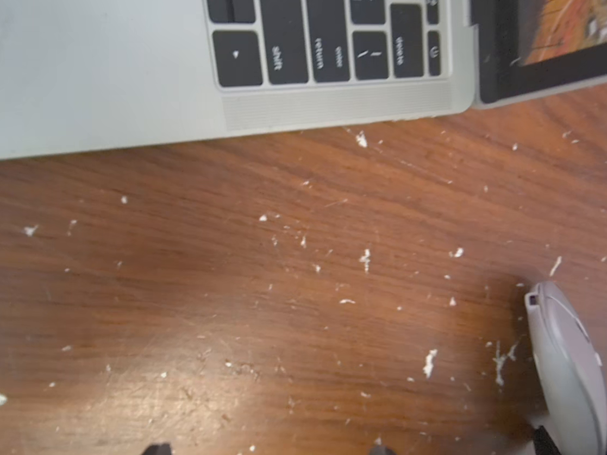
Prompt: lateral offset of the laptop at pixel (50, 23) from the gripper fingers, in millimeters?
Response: Close to 66 mm to the left.

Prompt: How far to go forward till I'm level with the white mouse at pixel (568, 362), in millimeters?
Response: Around 86 mm to go.

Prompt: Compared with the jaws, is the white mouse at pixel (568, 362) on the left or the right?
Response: Going by the photo, right.

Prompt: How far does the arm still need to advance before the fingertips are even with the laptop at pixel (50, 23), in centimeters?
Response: Something like 6.5 cm.

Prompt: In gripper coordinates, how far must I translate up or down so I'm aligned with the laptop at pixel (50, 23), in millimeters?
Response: The gripper should go 92 mm up.

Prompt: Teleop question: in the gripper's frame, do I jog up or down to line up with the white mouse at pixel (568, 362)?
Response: Go down.

